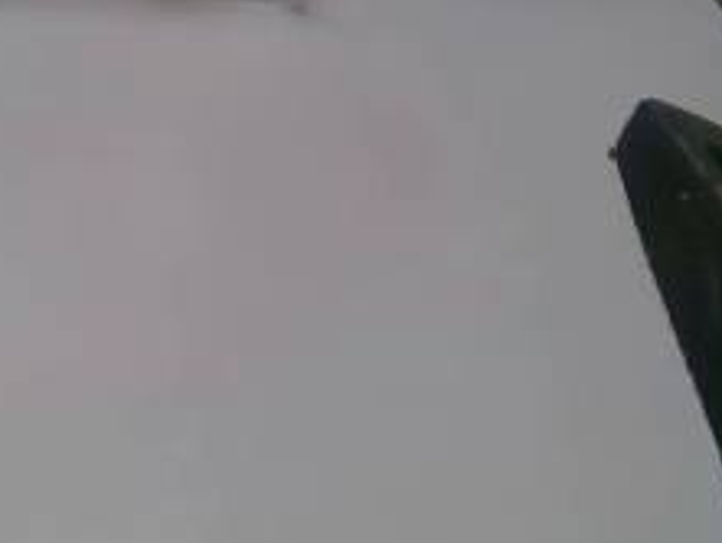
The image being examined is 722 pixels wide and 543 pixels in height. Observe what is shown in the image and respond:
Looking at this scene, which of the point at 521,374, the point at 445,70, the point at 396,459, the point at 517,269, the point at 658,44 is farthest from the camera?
the point at 658,44

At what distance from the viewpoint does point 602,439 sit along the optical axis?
334mm

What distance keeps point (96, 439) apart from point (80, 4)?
0.233 m

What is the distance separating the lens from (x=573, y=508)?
0.315 metres

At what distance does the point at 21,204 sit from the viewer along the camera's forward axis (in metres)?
0.361

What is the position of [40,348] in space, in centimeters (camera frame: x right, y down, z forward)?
(-9.8, 2.4, 31.8)

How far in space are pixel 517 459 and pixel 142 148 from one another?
17.2 centimetres

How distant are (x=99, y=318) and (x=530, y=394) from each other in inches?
5.23

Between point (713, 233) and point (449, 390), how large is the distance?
0.228m

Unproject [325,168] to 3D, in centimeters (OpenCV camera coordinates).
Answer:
(-1.4, -3.8, 40.1)

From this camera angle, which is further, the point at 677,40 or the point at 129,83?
the point at 677,40

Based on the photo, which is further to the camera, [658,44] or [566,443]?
[658,44]

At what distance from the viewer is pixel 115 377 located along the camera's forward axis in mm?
316

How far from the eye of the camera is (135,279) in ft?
1.132

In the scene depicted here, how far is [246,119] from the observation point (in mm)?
415

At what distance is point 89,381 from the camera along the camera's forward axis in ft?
1.026

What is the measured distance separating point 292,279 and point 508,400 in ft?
0.251

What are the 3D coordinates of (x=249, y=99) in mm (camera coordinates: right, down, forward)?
(-45, -69, 424)

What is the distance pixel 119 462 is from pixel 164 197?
0.366 ft

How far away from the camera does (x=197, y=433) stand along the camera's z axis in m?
0.307

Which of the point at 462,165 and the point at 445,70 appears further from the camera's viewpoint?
the point at 445,70

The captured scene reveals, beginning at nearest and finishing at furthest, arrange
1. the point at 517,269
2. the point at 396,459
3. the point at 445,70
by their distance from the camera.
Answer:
the point at 396,459 → the point at 517,269 → the point at 445,70

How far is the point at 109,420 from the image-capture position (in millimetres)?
305
